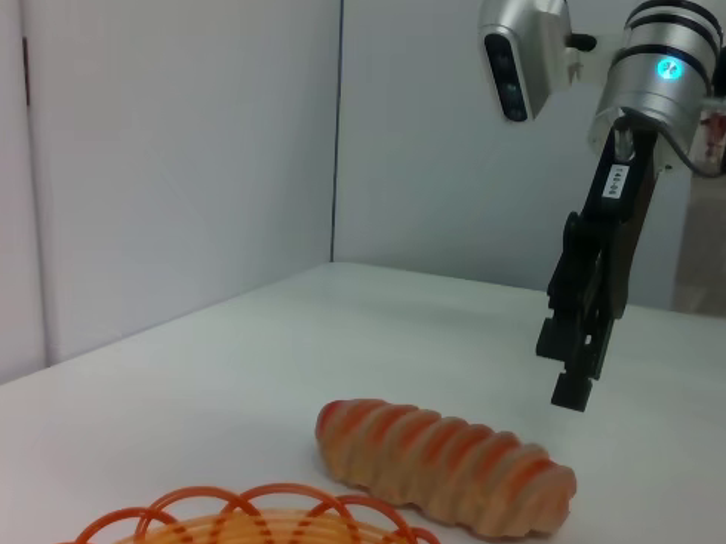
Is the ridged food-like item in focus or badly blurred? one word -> Focus
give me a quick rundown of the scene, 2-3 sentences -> A robot arm with a black gripper hangs down from the upper right over a white tabletop. Below it lies a ridged, tan and reddish toy-like item that looks like a sausage wrapped in pastry, and the looped orange rim of a basket shows at the bottom edge. Plain pale panels stand behind the table.
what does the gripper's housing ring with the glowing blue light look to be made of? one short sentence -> It looks like silver metal.
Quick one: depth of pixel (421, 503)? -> Approximately 41.3 centimetres.
